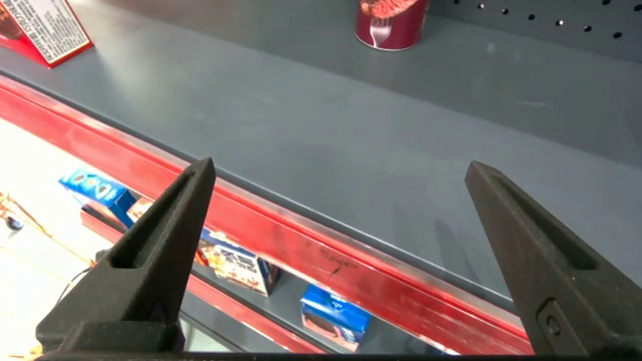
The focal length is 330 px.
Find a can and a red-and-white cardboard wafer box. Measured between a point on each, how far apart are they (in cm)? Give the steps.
Can: pixel (391, 19), depth ≈ 32.0 cm
Red-and-white cardboard wafer box: pixel (43, 33), depth ≈ 30.5 cm
Gap across the image ≈ 33.4 cm
Depth gap = 32.0 - 30.5 = 1.5 cm
Straight-line distance = √(gap across the image² + depth gap²) = √(33.4² + 1.5²) = 33.4 cm
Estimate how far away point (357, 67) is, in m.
0.334
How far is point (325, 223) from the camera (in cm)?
23.8
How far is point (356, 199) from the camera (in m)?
0.247
